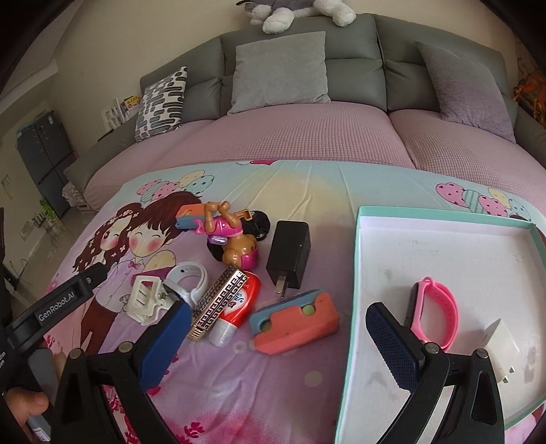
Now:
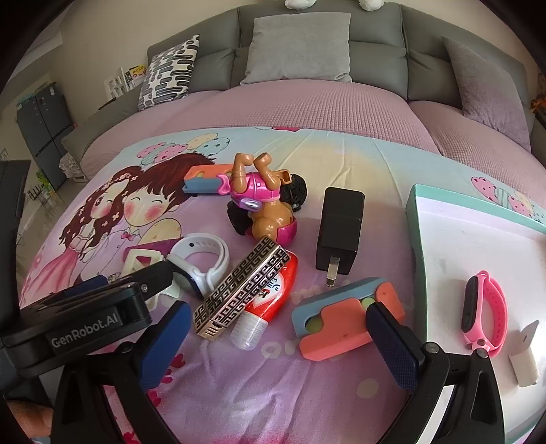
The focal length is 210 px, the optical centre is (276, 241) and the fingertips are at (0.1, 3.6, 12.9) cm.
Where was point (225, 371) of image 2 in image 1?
[206, 363]
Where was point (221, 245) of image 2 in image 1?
[202, 270]
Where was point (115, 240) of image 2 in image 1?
[123, 268]
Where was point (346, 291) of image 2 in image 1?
[291, 300]
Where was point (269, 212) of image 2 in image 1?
[234, 244]
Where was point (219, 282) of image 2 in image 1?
[201, 298]
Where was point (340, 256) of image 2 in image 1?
[285, 275]
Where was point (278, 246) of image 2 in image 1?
[237, 270]
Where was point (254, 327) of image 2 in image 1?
[225, 329]
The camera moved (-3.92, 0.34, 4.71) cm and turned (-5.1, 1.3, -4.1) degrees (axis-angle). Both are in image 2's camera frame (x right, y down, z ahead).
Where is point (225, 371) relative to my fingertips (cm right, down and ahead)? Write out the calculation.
In image 1: (206, 363)
Lens distortion: too large to triangulate
Depth ~ 11.7 cm
Right of the camera ~ -3.4 cm
Down from the camera ~ 8.6 cm
From the fingertips = (right, down, depth) - fingertips = (-3.4, 8.6, 11.7) - (0.1, 3.6, 12.9) = (-3.5, 5.0, -1.2) cm
Between the fingers? no
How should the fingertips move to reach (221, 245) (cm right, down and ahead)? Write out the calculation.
In image 1: (202, 270)
Lens distortion: too large to triangulate
Depth ~ 15.9 cm
Right of the camera = (x - centre x) * depth / focal length = (221 - 276) * 15.9 / 210 = -4.2 cm
Down from the camera = (y - centre y) * depth / focal length = (245 - 241) * 15.9 / 210 = 0.3 cm
From the fingertips = (right, down, depth) - fingertips = (-4.2, 0.3, 15.9) - (0.1, 3.6, 12.9) = (-4.3, -3.3, 3.0) cm
Between the fingers? no
